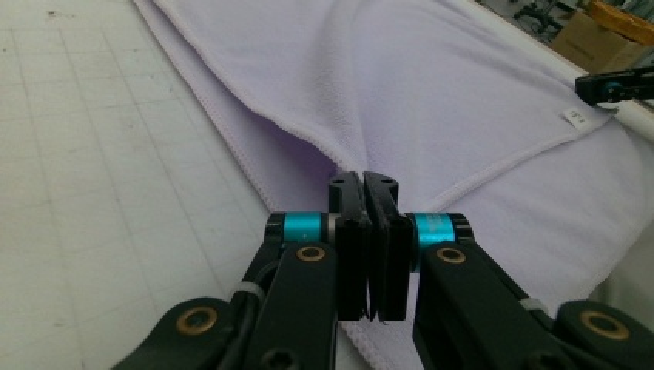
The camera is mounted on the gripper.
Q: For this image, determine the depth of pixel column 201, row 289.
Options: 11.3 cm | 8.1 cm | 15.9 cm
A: 11.3 cm
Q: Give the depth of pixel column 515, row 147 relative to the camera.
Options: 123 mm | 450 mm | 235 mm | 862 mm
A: 235 mm
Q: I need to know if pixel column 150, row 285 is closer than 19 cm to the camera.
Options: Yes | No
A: Yes
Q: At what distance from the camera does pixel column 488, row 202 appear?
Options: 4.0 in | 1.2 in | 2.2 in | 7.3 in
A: 7.3 in
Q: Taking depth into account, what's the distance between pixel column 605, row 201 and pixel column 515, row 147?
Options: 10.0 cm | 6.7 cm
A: 6.7 cm
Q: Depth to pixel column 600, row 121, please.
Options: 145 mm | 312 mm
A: 312 mm
